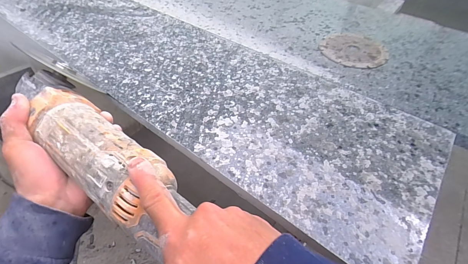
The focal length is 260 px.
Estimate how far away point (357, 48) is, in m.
0.414
